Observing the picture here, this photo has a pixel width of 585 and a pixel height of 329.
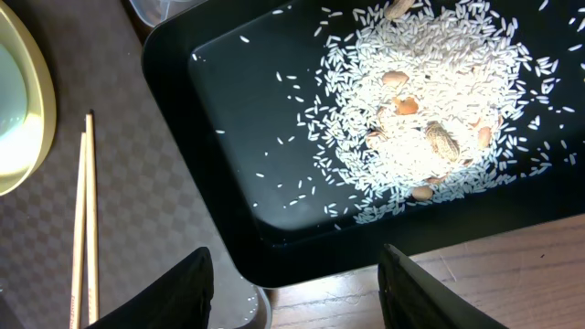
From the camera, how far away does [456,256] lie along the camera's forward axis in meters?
0.226

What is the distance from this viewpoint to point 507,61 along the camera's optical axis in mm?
183

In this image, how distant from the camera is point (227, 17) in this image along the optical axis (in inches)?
7.49

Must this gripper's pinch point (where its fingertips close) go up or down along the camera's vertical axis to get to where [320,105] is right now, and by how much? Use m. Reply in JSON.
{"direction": "up", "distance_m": 0.075}

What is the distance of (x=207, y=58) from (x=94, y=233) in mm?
193

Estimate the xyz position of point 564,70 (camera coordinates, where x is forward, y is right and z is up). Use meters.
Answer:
(0.181, 0.169, 0.057)

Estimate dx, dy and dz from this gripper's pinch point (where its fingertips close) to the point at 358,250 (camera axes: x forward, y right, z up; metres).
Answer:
(0.115, 0.049, -0.027)

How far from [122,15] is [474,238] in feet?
0.927

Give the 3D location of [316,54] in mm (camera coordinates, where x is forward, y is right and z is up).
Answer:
(200, 18, 74)

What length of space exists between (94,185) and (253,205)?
143 mm

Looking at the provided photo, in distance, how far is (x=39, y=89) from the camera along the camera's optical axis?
221 mm

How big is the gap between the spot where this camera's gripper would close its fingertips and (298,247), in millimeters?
147

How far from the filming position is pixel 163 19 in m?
0.206

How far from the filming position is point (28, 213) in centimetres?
27.8

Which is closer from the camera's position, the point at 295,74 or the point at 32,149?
the point at 295,74

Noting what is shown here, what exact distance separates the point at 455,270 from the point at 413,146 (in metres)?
0.109

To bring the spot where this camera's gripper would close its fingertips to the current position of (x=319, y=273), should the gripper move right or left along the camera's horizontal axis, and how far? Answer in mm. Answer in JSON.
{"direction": "right", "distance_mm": 21}

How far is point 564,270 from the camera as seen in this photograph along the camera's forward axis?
21.6 centimetres

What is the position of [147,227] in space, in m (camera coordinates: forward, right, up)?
(0.260, -0.125, -0.056)

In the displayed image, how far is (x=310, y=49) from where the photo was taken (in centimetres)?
20.0

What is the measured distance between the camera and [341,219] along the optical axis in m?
0.230

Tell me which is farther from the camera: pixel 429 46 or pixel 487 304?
pixel 487 304

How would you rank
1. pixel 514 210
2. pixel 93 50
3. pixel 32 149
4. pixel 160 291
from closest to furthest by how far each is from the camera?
pixel 160 291
pixel 514 210
pixel 93 50
pixel 32 149

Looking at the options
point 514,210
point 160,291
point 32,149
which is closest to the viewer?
point 160,291

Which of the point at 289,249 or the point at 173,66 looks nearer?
the point at 173,66

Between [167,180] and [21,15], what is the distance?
0.167 meters
